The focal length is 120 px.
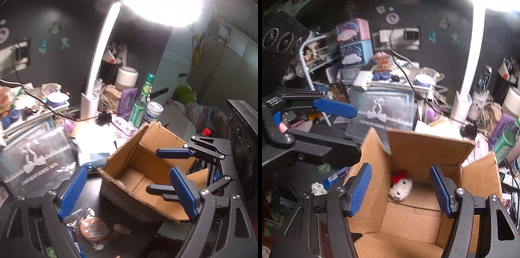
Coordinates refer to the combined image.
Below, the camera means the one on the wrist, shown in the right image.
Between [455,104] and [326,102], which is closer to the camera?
[326,102]

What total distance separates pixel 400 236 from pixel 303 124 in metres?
0.643

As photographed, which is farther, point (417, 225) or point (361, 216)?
point (417, 225)

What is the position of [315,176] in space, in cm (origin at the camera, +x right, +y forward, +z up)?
(-25.3, 32.5, -15.2)

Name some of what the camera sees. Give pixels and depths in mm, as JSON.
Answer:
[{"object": "box", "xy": [429, 147], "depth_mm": 179}, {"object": "blue wrapper", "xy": [336, 176], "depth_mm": 307}, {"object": "red bow", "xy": [395, 179], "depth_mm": 255}]

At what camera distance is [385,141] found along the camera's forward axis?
38.4 centimetres

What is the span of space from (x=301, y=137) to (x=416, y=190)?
0.274 metres

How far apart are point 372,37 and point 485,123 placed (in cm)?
57.2

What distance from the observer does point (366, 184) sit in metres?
0.102

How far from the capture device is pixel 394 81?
0.358m

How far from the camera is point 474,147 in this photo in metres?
0.146

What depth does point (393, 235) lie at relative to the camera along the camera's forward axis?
0.629ft

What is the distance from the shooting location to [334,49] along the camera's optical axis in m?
0.433

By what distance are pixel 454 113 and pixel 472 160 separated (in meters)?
0.154

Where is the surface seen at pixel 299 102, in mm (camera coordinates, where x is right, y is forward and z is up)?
(-117, 122, 35)

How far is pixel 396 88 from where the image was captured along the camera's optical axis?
1.197ft

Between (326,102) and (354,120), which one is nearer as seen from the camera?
(326,102)

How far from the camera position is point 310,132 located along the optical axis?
0.489 metres
